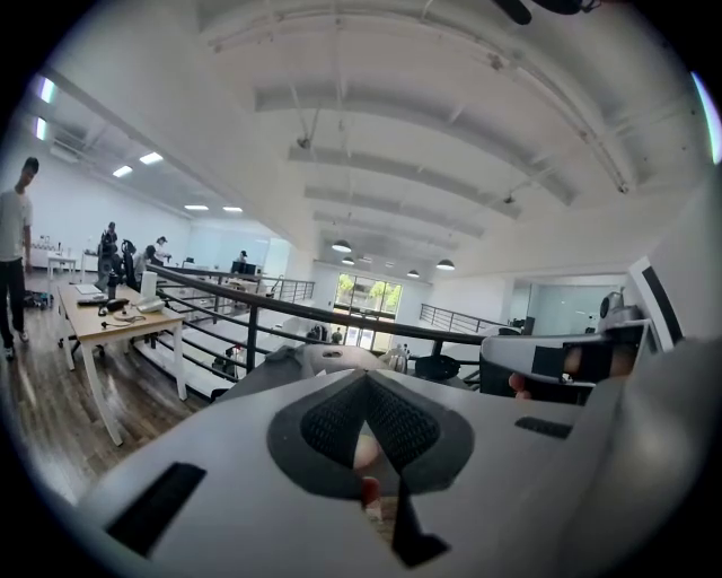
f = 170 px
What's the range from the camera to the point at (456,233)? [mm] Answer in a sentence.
The distance between the lens and the point at (456,233) is 4967 mm.
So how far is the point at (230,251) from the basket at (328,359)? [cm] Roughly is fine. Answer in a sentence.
As the crow flies, the point at (230,251) to the basket at (328,359) is 610 cm.
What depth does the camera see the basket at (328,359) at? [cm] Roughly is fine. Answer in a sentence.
In camera coordinates, the basket at (328,359) has a depth of 61 cm.
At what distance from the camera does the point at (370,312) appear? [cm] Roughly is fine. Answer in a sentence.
The distance from the camera to the point at (370,312) is 726 cm.
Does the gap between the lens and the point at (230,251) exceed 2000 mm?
Yes.
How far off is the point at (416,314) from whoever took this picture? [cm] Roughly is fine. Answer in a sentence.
The point at (416,314) sits 729 cm from the camera.
